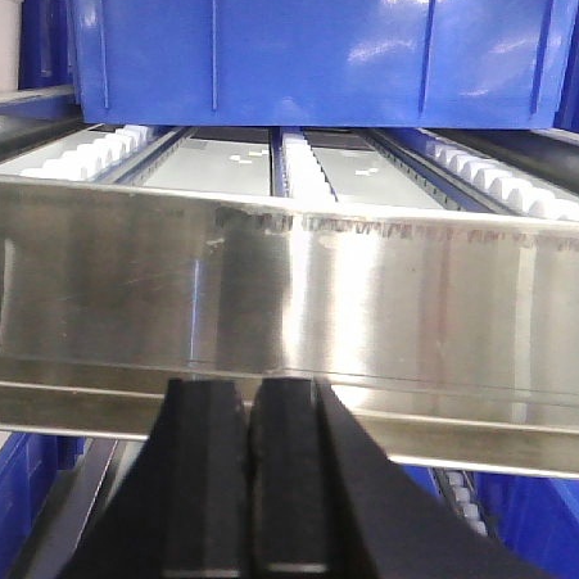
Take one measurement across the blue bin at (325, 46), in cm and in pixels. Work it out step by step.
Real size ~ 43.1 cm
Edge pixels: (75, 46), (570, 46)
Size in the image = 570 - 75 = 495 px
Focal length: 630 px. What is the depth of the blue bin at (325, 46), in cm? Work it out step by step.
Depth = focal length * real size / size in the image = 630 * 43.1 / 495 = 54.9 cm
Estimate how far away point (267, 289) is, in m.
0.219
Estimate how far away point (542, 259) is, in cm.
21.1
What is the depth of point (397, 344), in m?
0.223
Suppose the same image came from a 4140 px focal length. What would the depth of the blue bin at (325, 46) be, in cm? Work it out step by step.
Depth = focal length * real size / size in the image = 4140 * 43.1 / 495 = 360.5 cm
